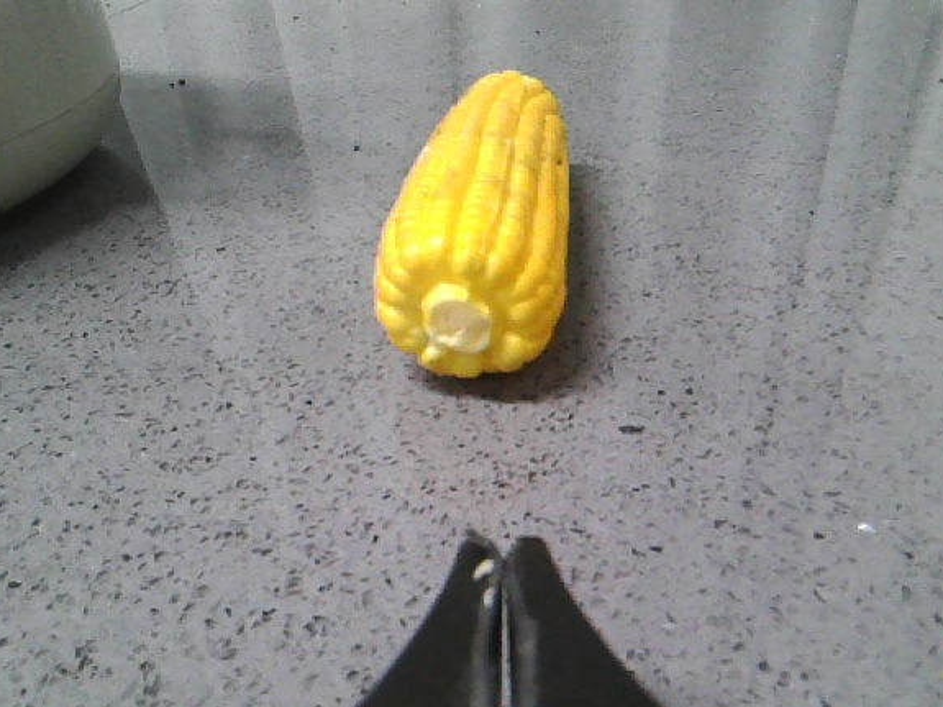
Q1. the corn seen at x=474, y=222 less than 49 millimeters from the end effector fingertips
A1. no

